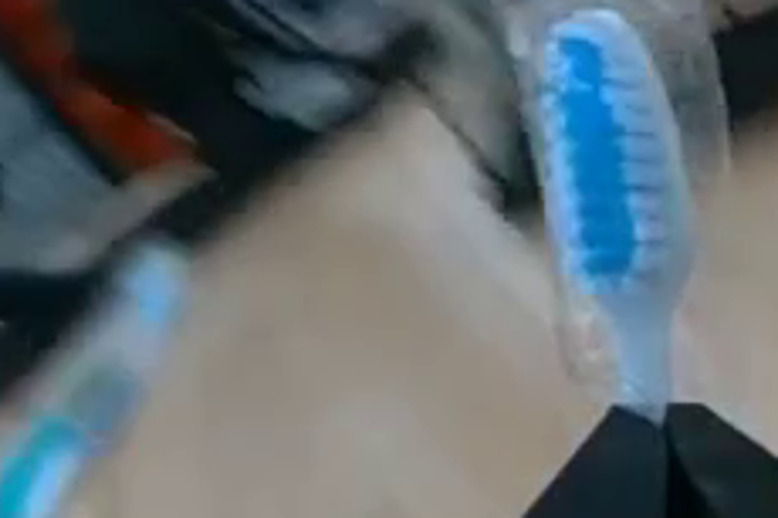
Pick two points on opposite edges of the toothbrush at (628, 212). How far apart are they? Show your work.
Actual span ≈ 1.4 cm
Opposite edges: (551, 229), (690, 200)
Span in pixels = sqrt((690 - 551)^2 + (229 - 200)^2) = 142 px
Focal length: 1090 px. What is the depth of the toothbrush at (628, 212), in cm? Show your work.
Distance from the camera = focal length * actual span / span in pixels = 1090 * 1.4 / 142 = 10.7 cm
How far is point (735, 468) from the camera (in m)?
0.087
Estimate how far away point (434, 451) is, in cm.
37.6
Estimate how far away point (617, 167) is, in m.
0.109
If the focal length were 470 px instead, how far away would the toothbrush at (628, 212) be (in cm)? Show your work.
Distance from the camera = focal length * actual span / span in pixels = 470 * 1.4 / 142 = 4.6 cm
